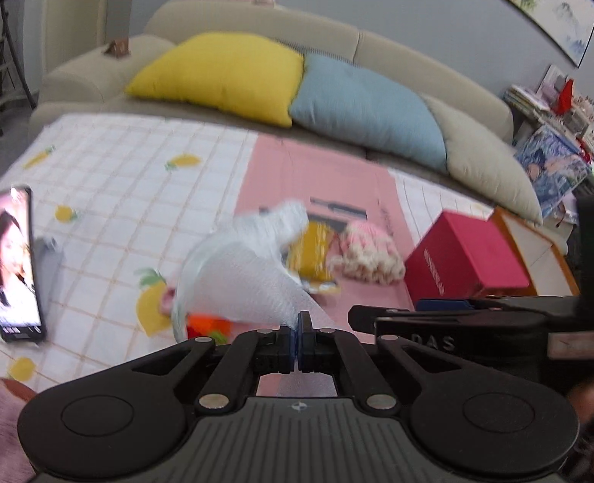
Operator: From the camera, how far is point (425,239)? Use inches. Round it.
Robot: 14
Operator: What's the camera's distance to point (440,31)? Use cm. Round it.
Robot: 102
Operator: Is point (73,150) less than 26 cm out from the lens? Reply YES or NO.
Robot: NO
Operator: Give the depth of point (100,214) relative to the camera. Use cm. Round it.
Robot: 33
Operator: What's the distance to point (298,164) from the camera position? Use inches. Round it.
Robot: 21
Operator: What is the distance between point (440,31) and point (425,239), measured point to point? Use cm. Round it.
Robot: 139
